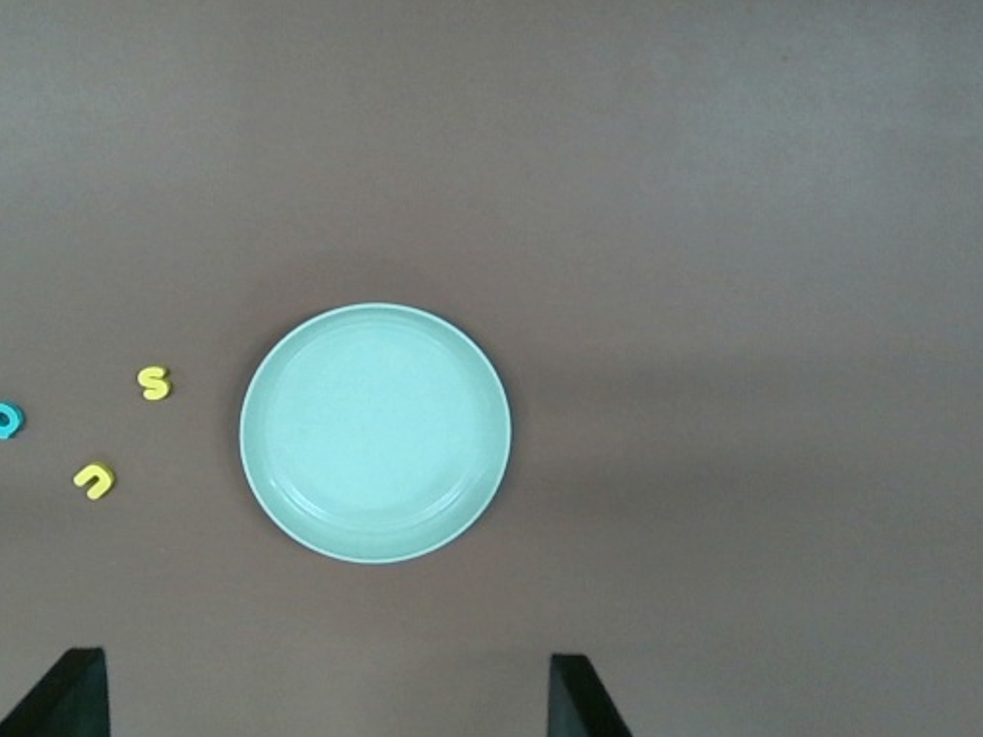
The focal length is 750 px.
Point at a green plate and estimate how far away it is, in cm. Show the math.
Pixel: (375, 433)
Opposite edges: (239, 433), (510, 433)
Apparent size = 510 - 239 = 271 px
True size ≈ 19.9 cm
Distance from the camera = focal length × true size / apparent size = 750 × 19.9 / 271 = 55.1 cm
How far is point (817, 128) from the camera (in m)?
0.53
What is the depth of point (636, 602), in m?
0.62
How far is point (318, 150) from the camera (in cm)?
52.2
